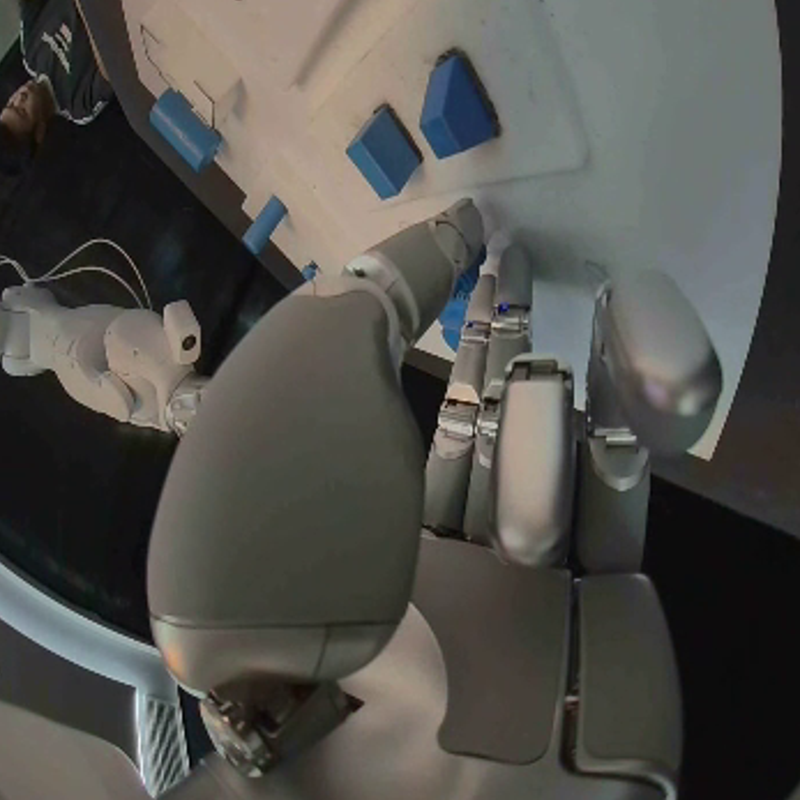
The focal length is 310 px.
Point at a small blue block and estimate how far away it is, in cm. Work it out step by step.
Pixel: (386, 155)
Edge pixels: (364, 125), (405, 181)
Size in the image = sqrt((405 - 364)**2 + (181 - 125)**2) = 69 px
Physical size ~ 2.2 cm
Distance from the camera = focal length * physical size / size in the image = 310 * 2.2 / 69 = 9.9 cm
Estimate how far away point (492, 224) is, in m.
0.126
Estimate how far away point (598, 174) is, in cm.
7.8
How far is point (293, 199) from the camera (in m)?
0.224
